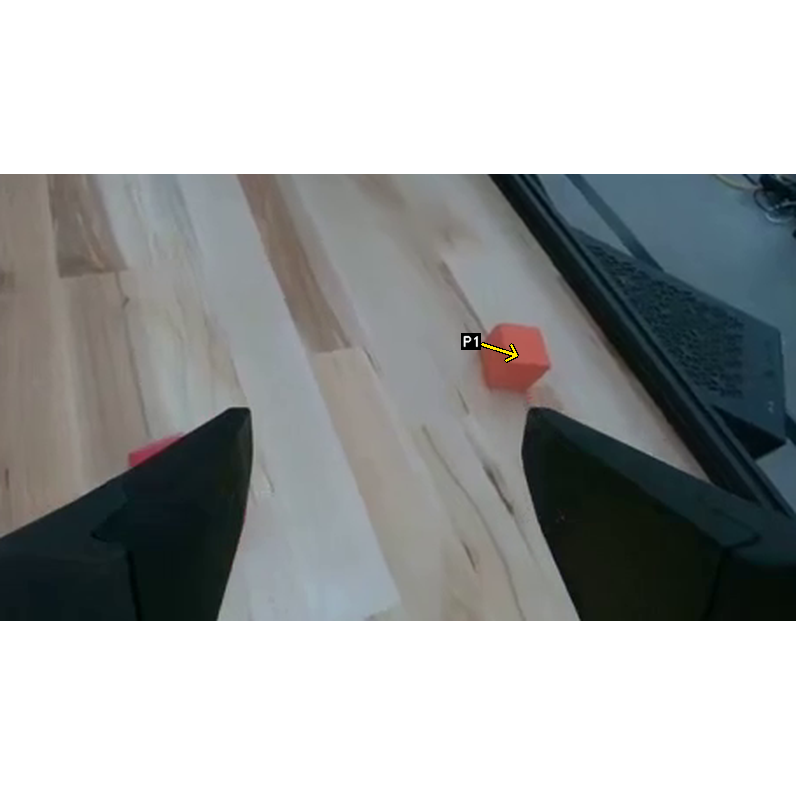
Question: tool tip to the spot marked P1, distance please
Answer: 25.7 cm.

